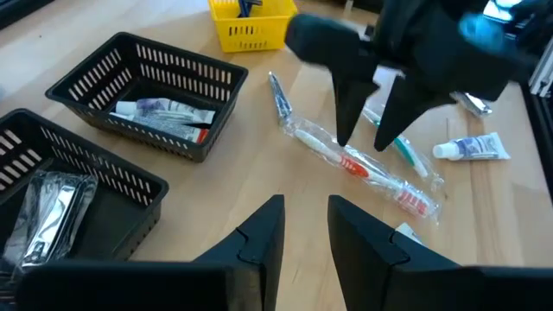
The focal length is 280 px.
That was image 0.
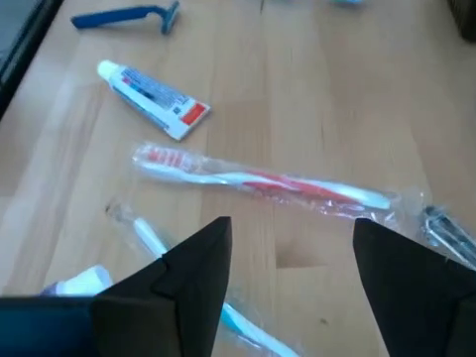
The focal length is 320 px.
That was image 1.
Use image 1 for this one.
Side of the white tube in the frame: left.
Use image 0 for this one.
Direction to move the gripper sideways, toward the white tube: right.
